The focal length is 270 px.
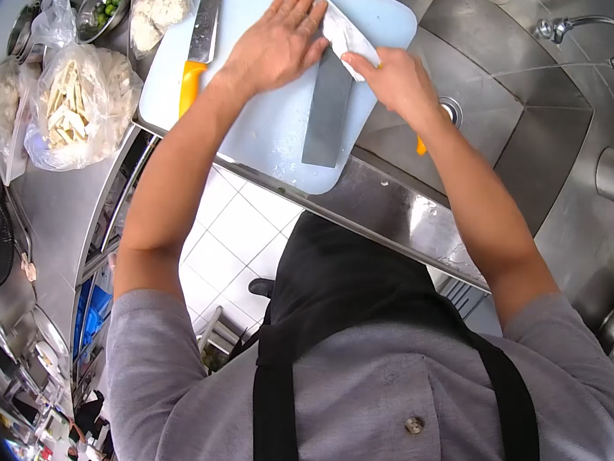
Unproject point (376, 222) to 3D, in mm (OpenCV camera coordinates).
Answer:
(122, -14, 469)

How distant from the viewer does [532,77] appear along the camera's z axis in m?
0.47

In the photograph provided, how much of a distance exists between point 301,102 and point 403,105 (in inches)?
6.22

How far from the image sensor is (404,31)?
1.018 ft

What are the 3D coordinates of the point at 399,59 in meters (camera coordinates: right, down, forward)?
(0.105, -0.209, 0.270)

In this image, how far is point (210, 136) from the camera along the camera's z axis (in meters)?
0.27

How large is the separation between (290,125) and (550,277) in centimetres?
40.7

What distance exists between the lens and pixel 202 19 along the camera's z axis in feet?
1.03

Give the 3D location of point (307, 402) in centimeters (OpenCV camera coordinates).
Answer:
(-0.5, 11.7, 15.9)

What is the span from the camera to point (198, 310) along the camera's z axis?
5.723 feet

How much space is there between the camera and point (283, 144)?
1.313ft

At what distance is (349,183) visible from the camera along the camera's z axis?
0.44 m

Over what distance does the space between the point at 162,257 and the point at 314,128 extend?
25.9 centimetres

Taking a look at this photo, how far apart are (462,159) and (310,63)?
0.22 metres

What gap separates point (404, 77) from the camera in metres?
0.27

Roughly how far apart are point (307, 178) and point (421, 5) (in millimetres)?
356

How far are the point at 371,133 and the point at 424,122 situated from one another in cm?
44.1

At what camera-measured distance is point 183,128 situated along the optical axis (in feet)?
0.84
